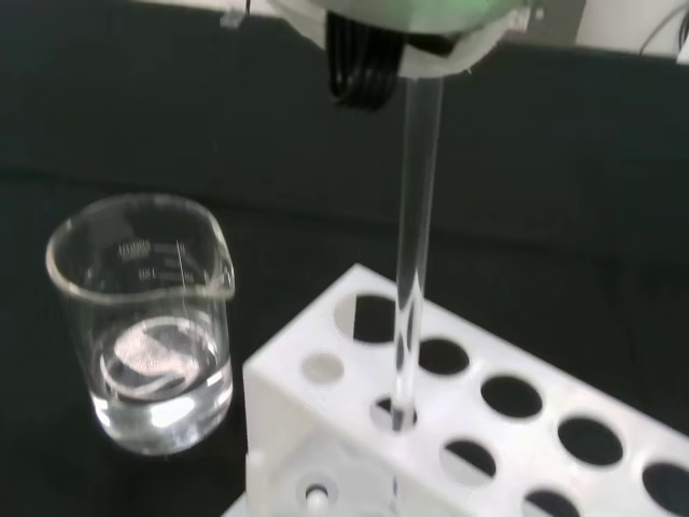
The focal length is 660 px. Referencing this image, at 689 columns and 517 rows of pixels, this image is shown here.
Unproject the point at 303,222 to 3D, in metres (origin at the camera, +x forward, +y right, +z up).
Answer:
(0.443, -0.030, 0.025)

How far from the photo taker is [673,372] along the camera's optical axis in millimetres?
362

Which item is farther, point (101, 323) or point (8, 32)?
point (8, 32)

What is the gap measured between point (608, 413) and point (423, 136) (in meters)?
0.134

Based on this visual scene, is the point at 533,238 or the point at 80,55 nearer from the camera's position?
the point at 533,238

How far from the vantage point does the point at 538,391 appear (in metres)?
0.234

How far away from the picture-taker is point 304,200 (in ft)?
1.516

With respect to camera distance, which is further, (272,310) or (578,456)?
(272,310)

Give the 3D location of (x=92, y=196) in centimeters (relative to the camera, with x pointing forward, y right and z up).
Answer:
(45.1, -17.4, 4.3)

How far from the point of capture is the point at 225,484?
29.6 centimetres

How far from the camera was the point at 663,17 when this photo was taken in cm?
228.3

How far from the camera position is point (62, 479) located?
0.293 m

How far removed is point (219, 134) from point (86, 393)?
257 millimetres

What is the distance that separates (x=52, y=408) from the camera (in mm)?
321

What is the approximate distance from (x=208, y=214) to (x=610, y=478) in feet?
0.599

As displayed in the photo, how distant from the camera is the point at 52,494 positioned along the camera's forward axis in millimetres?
288

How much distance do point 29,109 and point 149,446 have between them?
0.352 m
